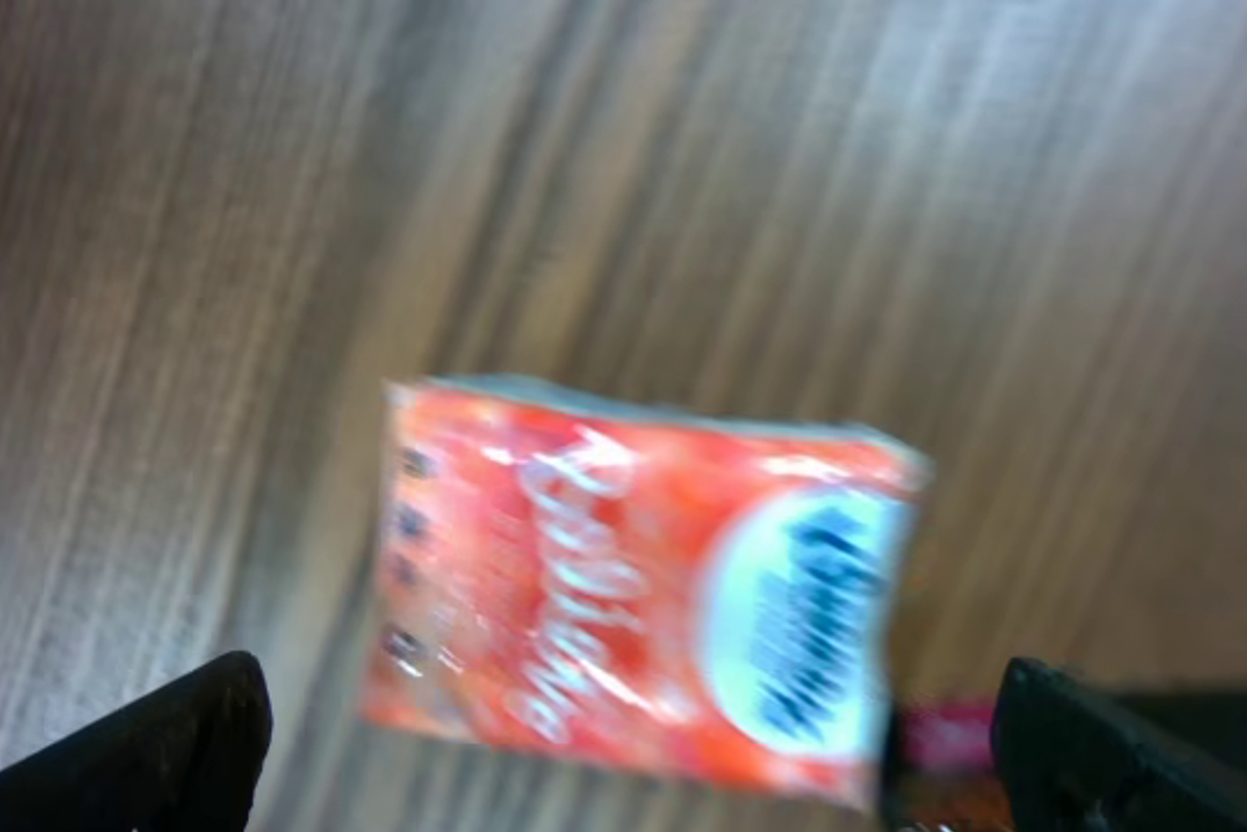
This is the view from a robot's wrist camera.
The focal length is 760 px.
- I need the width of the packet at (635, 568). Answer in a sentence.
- For the packet at (635, 568), the width is 70 mm.
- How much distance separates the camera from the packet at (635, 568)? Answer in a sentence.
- From where the picture was taken, the packet at (635, 568) is about 101 mm away.
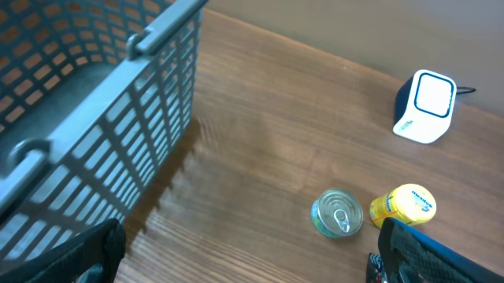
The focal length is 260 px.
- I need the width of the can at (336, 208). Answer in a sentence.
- For the can at (336, 208), the width is 81 mm.
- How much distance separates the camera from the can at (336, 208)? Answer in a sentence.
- From where the picture was taken, the can at (336, 208) is about 406 mm away.
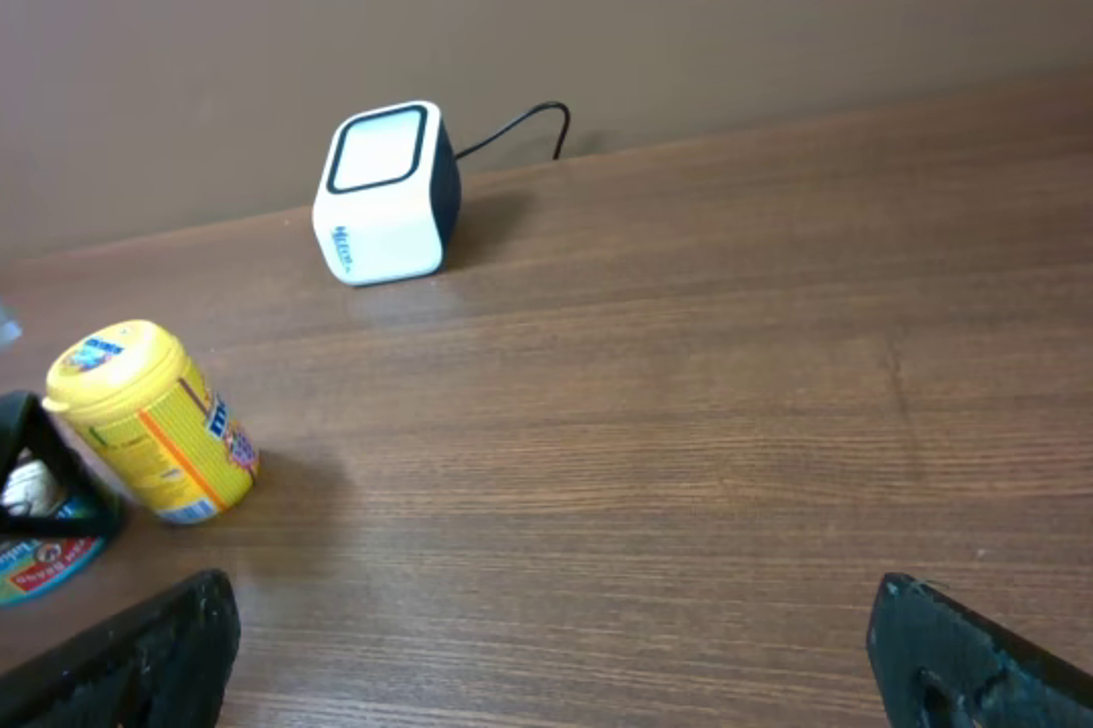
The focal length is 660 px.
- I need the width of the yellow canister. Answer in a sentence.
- For the yellow canister, the width is 56 mm.
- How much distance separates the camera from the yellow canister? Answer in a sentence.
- From where the picture was taken, the yellow canister is about 278 mm away.
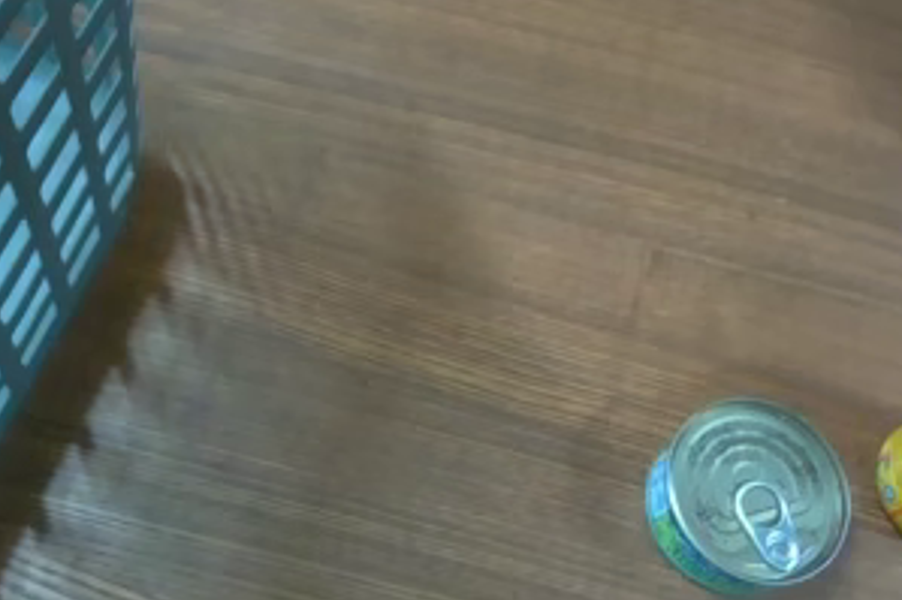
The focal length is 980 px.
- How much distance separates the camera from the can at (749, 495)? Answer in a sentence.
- From where the picture was taken, the can at (749, 495) is about 389 mm away.
